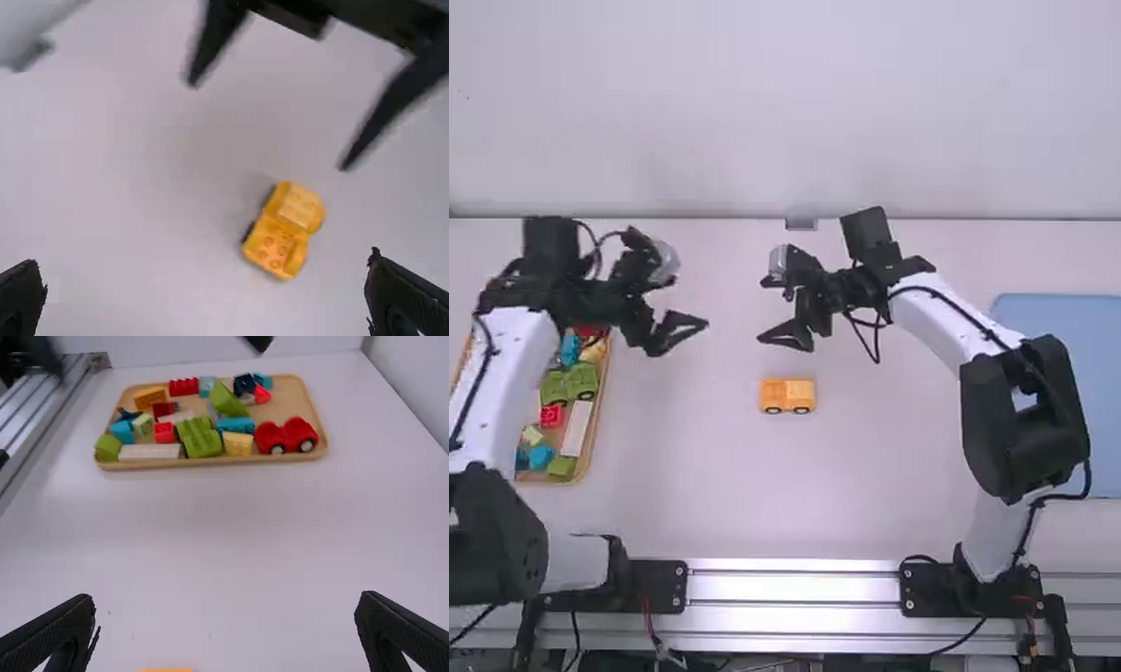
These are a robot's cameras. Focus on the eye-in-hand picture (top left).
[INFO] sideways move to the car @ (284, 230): right: 8.0 cm
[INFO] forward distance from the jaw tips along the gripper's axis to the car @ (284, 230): 19.7 cm
